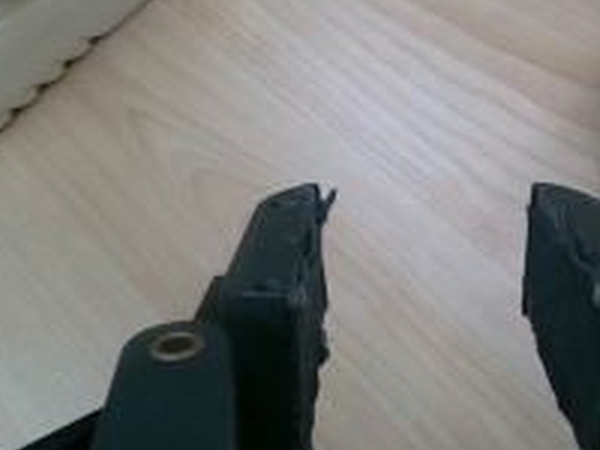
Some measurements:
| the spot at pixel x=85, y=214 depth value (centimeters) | 27.1 |
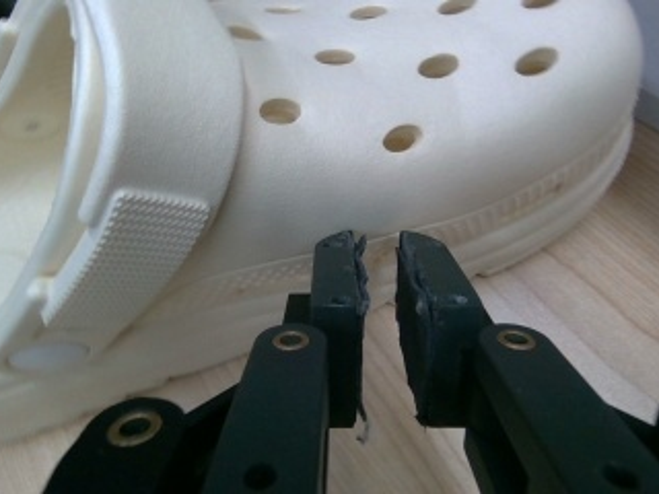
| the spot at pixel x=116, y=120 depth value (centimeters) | 6.7 |
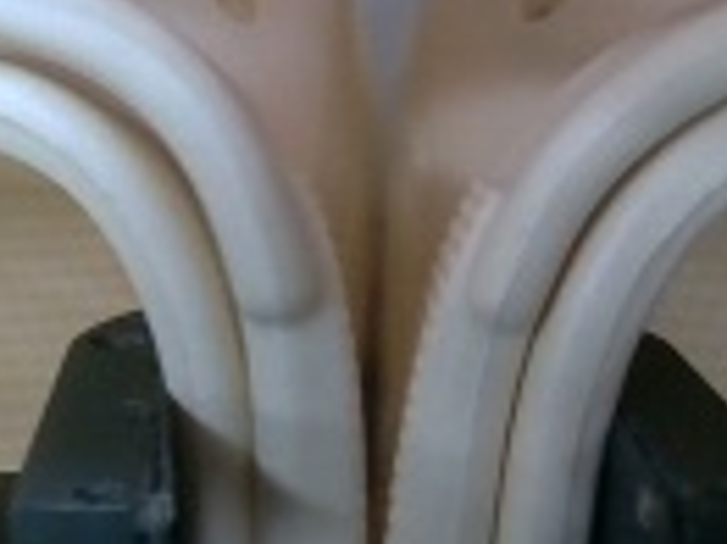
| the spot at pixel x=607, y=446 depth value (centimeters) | 8.3 |
